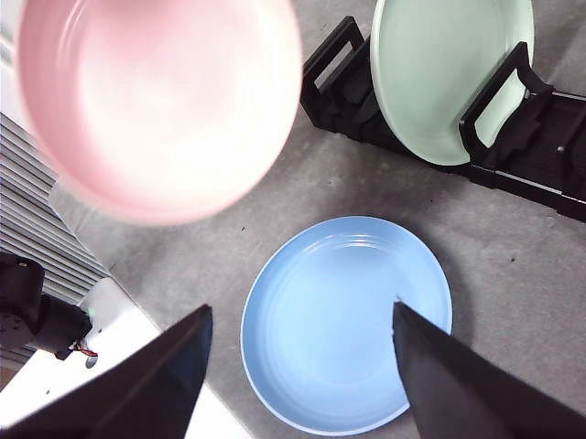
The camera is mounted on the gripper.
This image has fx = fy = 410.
1. Check: the blue plate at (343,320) lies to the left of the end effector?
no
2. Please estimate how far the blue plate lies ahead of the gripper tips along its pointing axis. (Unit: cm) Digits only.
21.7
3. how much up/down does the arm need to go, in the tool frame, to face the blue plate straight on
(Unit: cm) Digits only. Positive means up.
-15.4
